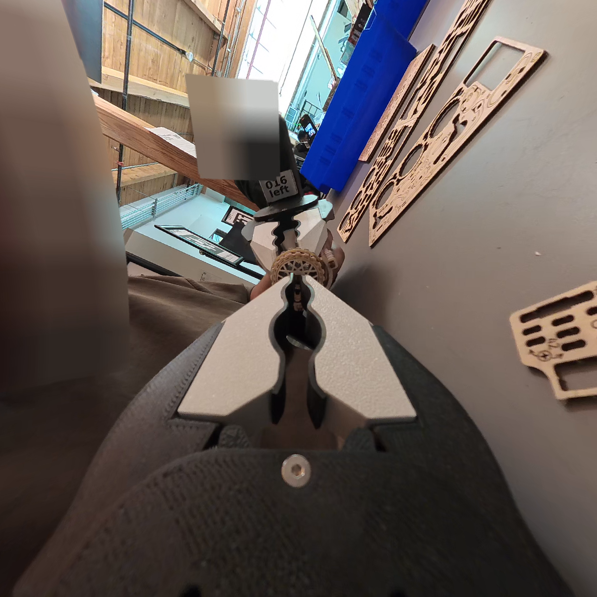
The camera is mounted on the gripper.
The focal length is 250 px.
Please determine how far apart the point at column 547, row 438 and the point at column 392, row 238 are.
[1] 18.4cm
[2] 62.0cm
[3] 10.0cm
[4] 33.8cm
Answer: 1
Of the point at column 549, row 557 and the wheel at column 298, row 262, which one is farther from the camera?
[1] the wheel at column 298, row 262
[2] the point at column 549, row 557
Answer: 1
Next: the point at column 161, row 310 or the blue bin at column 355, row 106, which is closer to the camera?
[1] the blue bin at column 355, row 106
[2] the point at column 161, row 310
Answer: 2
